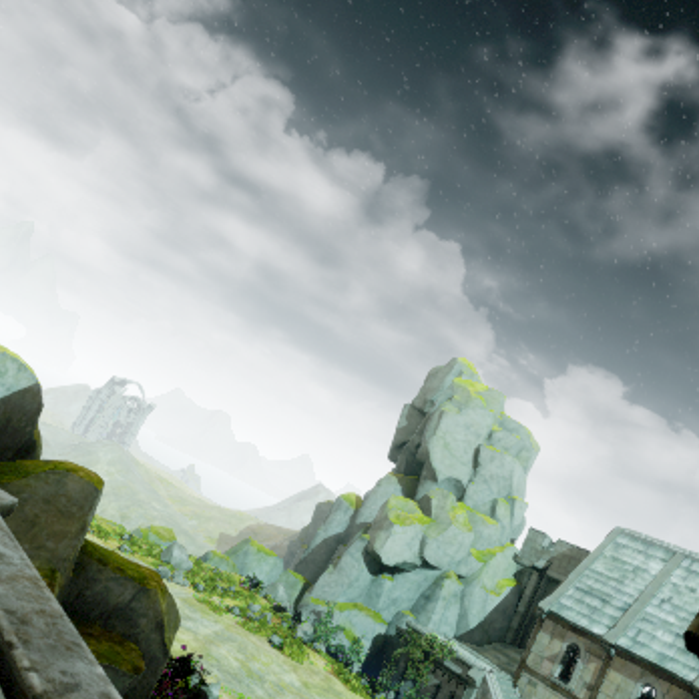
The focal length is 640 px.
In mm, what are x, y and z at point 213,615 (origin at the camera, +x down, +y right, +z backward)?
(11484, -5600, -27517)

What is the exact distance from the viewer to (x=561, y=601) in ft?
102

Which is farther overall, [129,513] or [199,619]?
[129,513]

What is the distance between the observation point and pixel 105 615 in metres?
14.4

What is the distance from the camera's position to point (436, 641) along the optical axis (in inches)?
1236

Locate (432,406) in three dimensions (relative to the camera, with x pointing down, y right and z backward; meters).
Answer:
(4.35, 6.25, -45.71)

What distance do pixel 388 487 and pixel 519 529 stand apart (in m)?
9.18

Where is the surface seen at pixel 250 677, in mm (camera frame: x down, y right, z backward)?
(11867, -3429, -22816)

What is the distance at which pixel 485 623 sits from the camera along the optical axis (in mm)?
35139

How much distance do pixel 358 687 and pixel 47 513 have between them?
18988mm

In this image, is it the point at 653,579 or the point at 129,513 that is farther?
the point at 129,513

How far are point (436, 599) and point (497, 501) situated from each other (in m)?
7.83

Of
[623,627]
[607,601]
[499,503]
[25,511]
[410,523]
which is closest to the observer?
[25,511]

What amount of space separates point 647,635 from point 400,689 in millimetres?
12713

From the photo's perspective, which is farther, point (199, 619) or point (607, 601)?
point (607, 601)

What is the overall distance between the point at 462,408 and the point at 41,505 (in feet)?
109

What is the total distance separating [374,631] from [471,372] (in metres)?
22.5

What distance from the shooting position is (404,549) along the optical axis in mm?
36152

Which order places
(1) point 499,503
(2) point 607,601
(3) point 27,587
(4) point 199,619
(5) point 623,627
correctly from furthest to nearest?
(1) point 499,503
(2) point 607,601
(5) point 623,627
(4) point 199,619
(3) point 27,587

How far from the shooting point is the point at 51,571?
43.3 ft

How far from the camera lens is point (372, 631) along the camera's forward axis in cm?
3514

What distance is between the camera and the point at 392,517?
37158mm

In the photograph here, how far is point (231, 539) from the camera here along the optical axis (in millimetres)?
74667
